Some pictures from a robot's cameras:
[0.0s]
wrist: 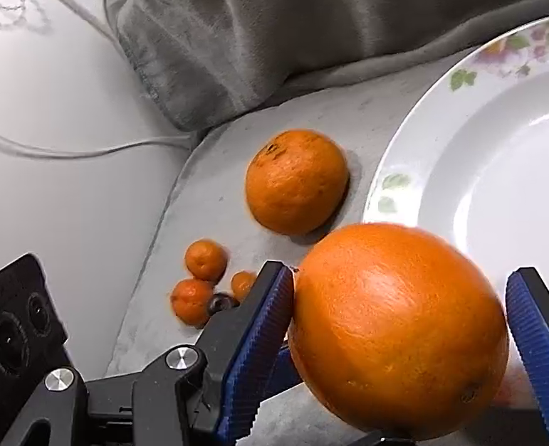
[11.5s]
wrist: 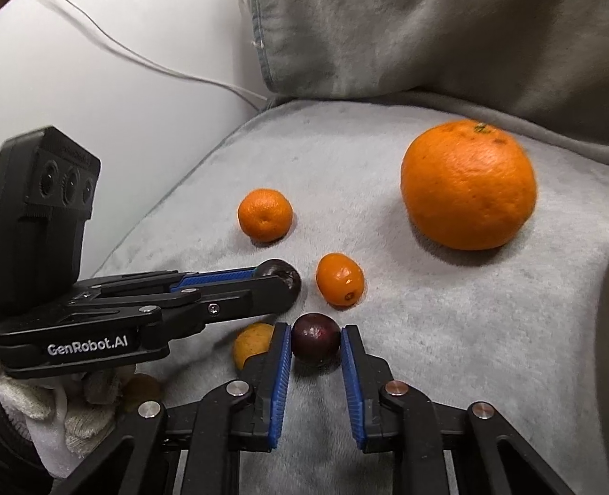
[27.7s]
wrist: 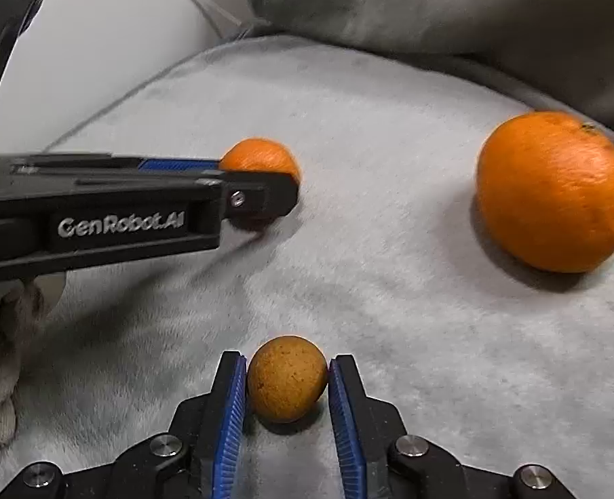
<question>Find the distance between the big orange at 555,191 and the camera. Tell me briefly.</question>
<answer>0.128 m from the camera.</answer>
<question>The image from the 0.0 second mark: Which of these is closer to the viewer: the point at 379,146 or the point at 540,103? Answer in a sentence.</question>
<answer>I'd say the point at 540,103.</answer>
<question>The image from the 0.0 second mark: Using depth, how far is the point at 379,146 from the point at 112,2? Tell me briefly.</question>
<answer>Just about 0.447 m.</answer>
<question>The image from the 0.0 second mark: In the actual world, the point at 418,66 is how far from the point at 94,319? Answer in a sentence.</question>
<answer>My estimate is 0.487 m.</answer>
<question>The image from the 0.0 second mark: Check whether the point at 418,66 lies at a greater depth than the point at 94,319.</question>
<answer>no</answer>
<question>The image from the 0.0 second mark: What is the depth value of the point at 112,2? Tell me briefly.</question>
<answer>0.514 m.</answer>
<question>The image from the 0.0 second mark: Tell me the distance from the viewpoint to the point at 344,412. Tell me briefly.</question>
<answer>Depth: 0.113 m.</answer>
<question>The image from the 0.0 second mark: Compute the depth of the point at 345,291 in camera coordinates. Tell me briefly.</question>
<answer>0.116 m from the camera.</answer>
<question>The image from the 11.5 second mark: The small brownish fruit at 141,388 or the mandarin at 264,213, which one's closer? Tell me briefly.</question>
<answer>the small brownish fruit</answer>
